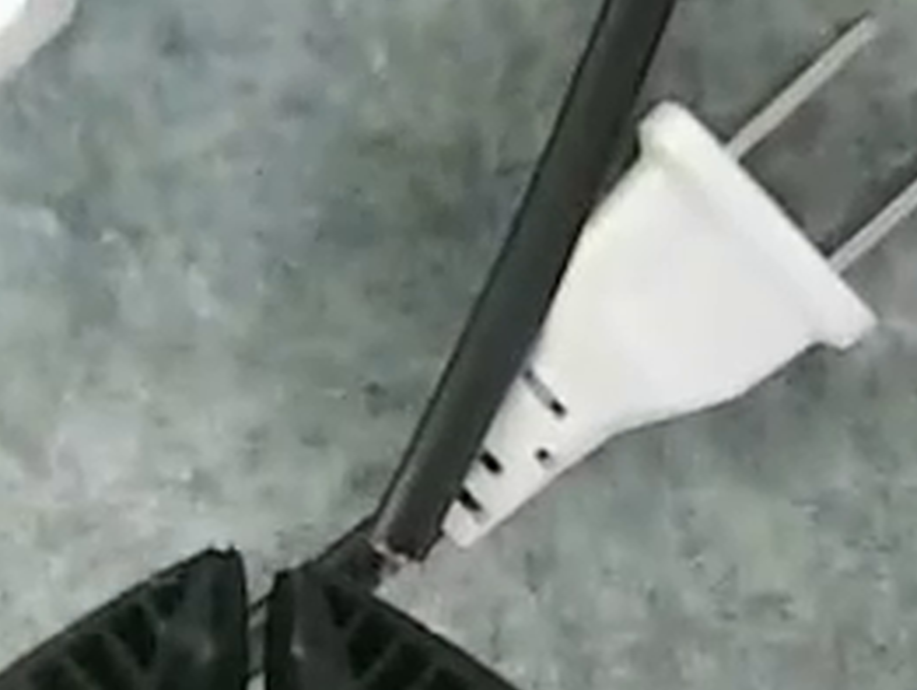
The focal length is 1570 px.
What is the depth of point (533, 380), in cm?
13.2
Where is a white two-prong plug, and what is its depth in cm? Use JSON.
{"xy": [680, 295], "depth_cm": 12.6}
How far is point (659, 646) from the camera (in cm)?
14.5
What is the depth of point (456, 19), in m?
0.13
